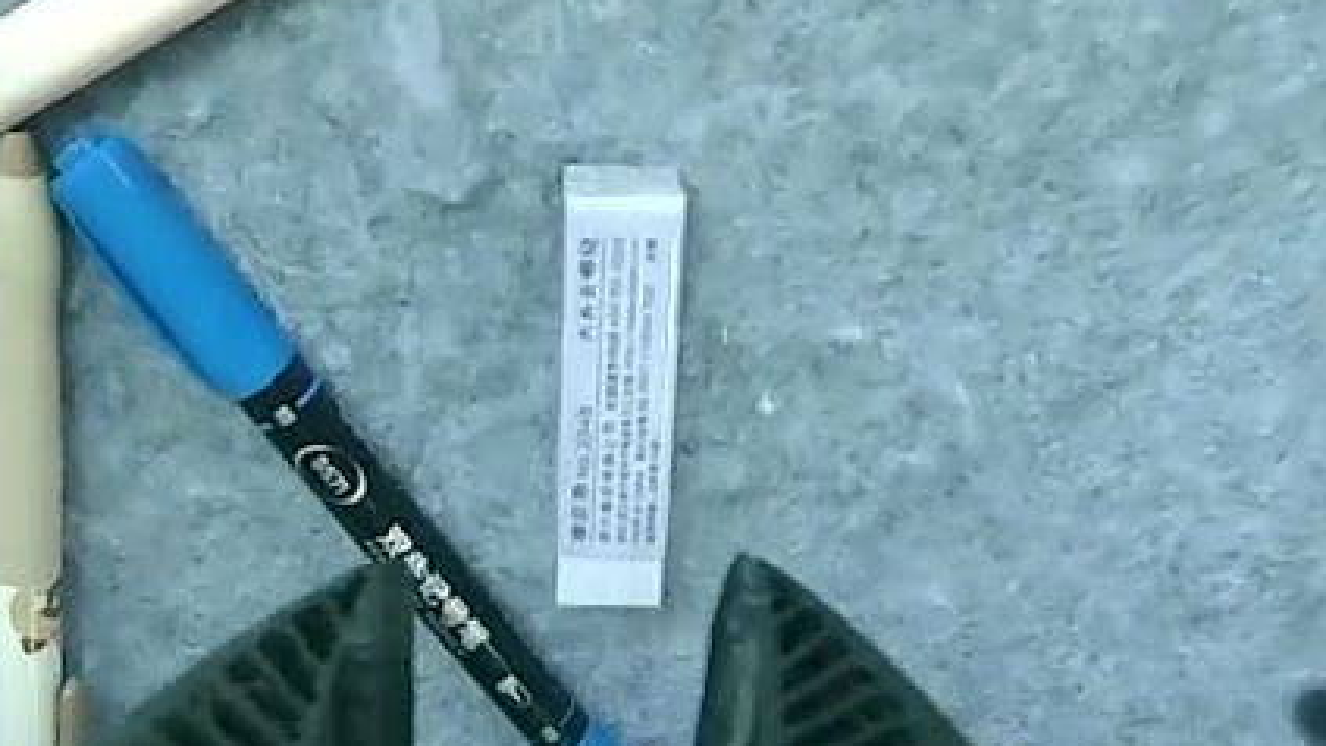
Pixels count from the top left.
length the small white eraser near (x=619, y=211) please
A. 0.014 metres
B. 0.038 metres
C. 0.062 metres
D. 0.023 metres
C

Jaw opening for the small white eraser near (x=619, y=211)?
0.015 metres

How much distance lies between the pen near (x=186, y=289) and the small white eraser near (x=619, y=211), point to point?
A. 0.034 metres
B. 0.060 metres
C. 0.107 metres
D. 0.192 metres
B

